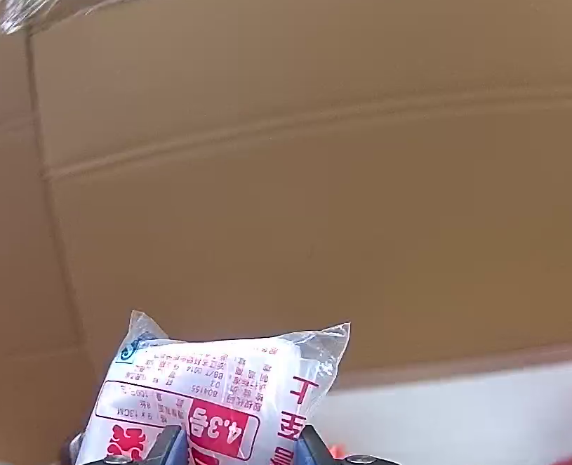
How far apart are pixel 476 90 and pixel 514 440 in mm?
293

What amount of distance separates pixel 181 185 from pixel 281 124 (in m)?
0.092

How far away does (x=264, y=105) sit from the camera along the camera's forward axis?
39.7 cm

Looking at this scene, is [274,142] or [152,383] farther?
[274,142]

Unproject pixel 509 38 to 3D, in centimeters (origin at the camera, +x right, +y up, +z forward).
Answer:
(17.9, 15.9, 37.4)

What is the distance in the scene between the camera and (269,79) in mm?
395

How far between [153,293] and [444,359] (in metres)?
0.247

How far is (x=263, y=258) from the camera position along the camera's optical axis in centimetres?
41.1

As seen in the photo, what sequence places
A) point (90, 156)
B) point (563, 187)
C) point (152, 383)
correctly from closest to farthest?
point (152, 383) < point (563, 187) < point (90, 156)

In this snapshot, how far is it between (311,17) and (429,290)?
0.758 ft

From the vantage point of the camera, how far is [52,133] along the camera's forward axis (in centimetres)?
41.7

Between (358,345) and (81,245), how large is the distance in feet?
0.811

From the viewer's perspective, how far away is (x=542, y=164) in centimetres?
38.3

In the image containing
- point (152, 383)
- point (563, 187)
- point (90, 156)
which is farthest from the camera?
point (90, 156)

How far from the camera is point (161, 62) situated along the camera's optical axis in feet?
1.318

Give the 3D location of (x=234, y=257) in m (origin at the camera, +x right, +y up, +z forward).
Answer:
(-0.040, -0.019, 0.413)

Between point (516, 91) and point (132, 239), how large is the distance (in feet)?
1.087

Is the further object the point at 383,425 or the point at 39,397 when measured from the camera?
the point at 39,397

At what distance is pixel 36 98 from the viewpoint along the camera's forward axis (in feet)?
1.365

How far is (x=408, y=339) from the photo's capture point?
0.409 metres

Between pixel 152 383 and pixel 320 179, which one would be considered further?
pixel 320 179

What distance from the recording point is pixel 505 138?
0.382 meters

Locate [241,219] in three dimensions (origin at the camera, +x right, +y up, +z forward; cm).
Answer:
(-3.5, 1.0, 40.9)
